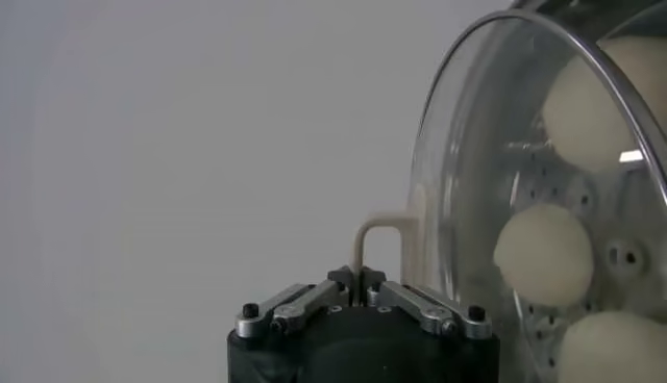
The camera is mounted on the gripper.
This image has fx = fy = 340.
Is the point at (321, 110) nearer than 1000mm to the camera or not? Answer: Yes
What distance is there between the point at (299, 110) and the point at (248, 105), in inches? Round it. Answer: About 3in
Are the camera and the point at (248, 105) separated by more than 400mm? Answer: Yes
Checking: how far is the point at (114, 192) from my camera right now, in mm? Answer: About 505mm
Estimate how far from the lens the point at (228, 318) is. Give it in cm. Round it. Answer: About 50cm
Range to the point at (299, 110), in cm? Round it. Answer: About 51cm
